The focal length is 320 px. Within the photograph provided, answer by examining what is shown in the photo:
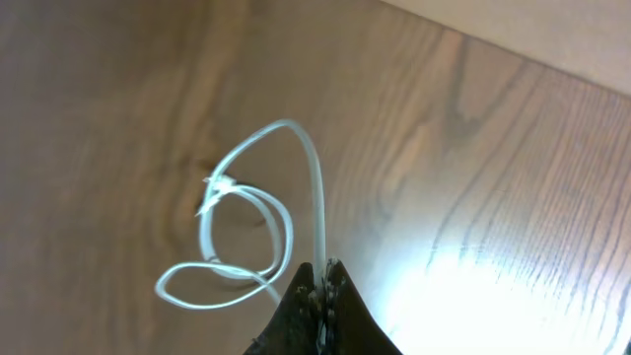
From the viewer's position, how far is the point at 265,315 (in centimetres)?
31.2

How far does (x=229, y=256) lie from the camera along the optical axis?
1.012 ft

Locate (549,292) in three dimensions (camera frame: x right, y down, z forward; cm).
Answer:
(23.4, 11.5, 31.3)

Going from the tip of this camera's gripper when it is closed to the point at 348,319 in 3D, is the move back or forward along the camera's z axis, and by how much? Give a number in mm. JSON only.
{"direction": "back", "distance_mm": 33}

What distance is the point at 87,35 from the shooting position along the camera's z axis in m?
0.295

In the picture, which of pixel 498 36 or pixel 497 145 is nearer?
pixel 498 36

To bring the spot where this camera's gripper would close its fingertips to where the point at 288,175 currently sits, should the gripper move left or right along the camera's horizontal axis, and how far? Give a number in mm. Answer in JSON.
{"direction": "left", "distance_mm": 23}

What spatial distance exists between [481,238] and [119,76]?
14.87 inches

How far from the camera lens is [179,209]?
1.003 ft

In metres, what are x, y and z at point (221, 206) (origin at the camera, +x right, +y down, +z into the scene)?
(-0.087, 0.029, 0.306)

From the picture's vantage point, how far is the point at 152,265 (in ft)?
1.013

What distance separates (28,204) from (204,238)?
17.3 cm

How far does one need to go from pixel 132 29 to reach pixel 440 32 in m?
0.286

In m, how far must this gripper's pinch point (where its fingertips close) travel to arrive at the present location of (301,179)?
0.212

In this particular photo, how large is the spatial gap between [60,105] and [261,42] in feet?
0.653

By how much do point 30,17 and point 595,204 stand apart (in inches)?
22.19

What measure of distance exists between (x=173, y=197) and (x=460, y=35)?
0.312 meters

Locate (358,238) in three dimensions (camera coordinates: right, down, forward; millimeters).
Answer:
(44, 60, 308)

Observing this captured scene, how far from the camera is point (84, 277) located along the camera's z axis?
0.309 m

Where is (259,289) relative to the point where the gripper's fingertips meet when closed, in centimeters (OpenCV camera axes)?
(-5.1, 7.5, 21.6)

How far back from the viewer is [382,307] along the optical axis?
312mm

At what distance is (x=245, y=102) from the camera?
0.983 feet

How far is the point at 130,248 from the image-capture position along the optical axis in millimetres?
308

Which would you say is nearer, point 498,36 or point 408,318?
point 498,36
